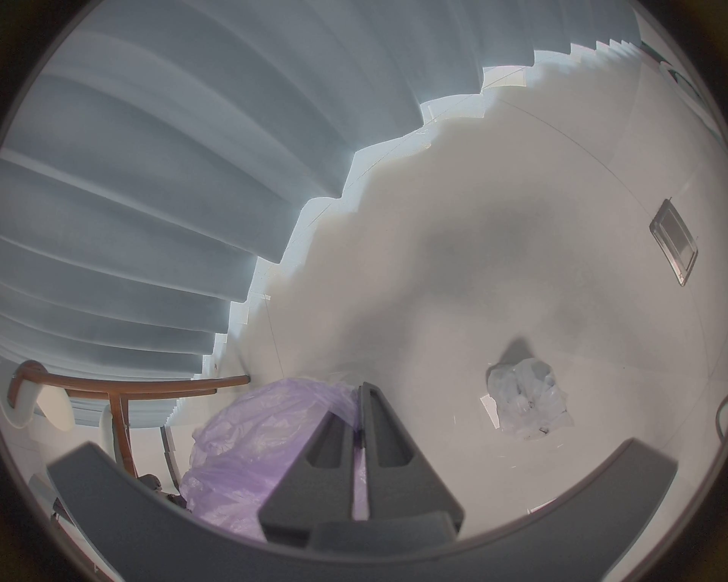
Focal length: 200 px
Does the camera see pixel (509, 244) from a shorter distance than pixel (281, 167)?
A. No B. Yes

B

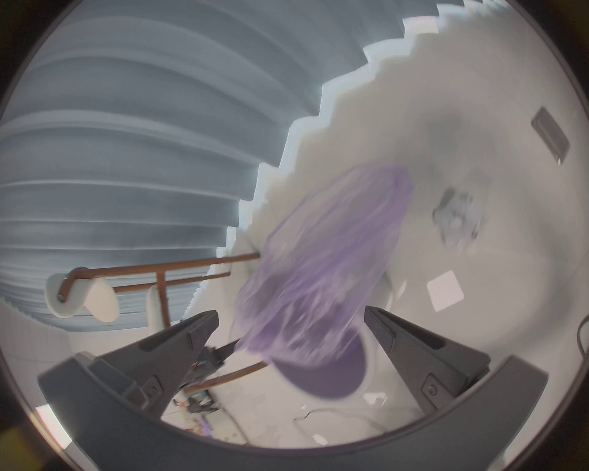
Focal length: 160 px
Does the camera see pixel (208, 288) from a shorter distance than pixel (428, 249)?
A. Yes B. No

B

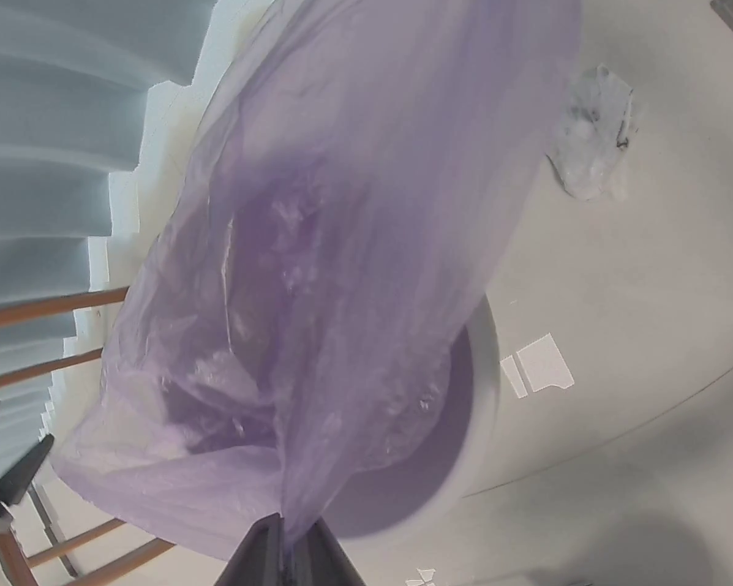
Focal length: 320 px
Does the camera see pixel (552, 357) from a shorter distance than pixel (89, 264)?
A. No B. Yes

B

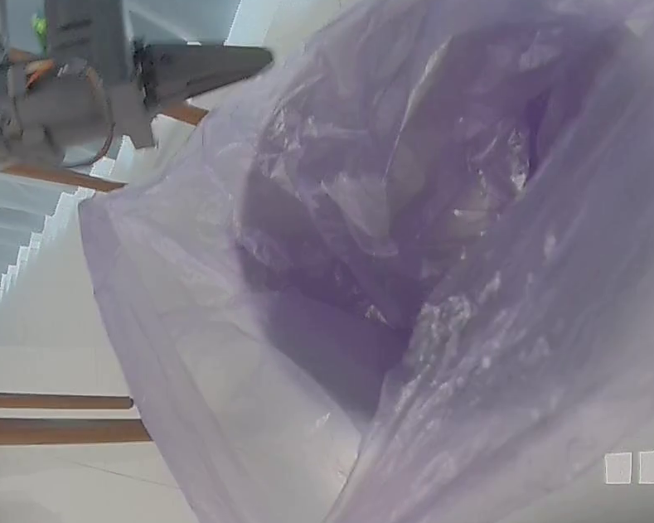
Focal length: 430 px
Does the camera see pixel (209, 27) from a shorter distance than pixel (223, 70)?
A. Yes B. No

B

